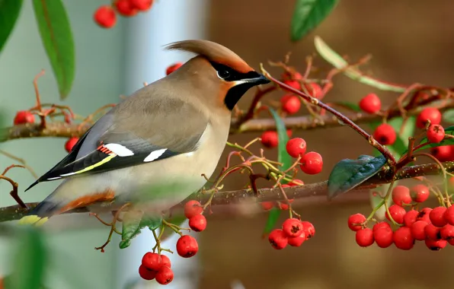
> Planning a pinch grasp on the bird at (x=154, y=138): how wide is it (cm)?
7.8 cm.
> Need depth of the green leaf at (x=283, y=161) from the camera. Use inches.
28.3 in.
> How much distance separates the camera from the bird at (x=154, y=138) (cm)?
73.1 cm.
